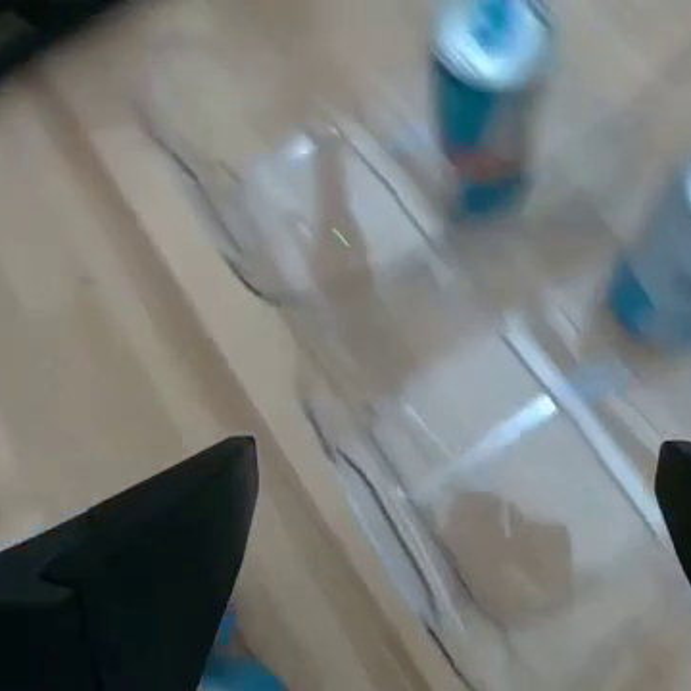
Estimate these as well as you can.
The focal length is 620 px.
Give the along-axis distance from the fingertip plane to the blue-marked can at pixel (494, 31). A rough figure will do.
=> roughly 0.19 m
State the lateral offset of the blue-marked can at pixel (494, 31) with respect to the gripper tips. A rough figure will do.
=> right by 0.03 m
